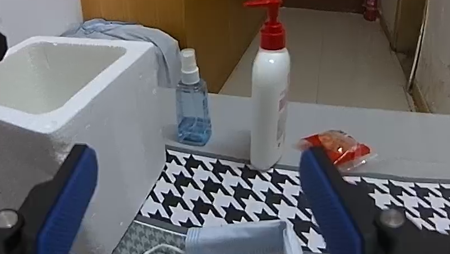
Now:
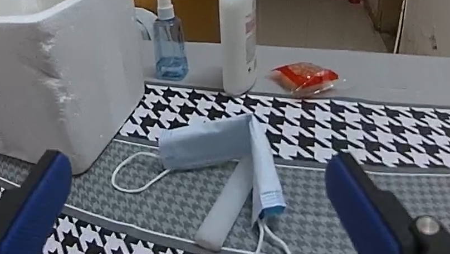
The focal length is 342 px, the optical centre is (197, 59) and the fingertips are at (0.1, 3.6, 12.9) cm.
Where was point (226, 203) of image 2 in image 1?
out of view
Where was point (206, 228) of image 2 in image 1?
out of view
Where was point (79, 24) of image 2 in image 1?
[96, 123]
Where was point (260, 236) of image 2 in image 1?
out of view
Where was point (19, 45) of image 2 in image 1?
[30, 149]
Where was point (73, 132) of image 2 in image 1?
[93, 230]
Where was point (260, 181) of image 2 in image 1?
out of view
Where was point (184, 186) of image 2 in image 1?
out of view
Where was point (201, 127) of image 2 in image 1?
[230, 229]
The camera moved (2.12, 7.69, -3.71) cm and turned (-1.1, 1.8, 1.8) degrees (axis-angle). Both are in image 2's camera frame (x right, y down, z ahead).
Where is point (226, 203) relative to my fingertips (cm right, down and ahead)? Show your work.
Match in image 1: out of view, so can't triangulate
Depth ≈ 26.0 cm
Right of the camera ≈ 2.4 cm
Down from the camera ≈ 11.7 cm
From the fingertips = (right, down, depth) - fingertips = (2.4, 11.7, 26.0) - (0.1, 3.6, 12.9) = (2.3, 8.1, 13.1) cm
Would closing now pinch that exact spot? no
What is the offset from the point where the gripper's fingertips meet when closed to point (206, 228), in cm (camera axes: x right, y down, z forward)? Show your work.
Match in image 1: out of view, so can't triangulate
Depth ≈ 23.7 cm
Right of the camera ≈ 0.7 cm
Down from the camera ≈ 12.8 cm
From the fingertips = (right, down, depth) - fingertips = (0.7, 12.8, 23.7) - (0.1, 3.6, 12.9) = (0.6, 9.2, 10.8) cm
Would closing now pinch that exact spot? no
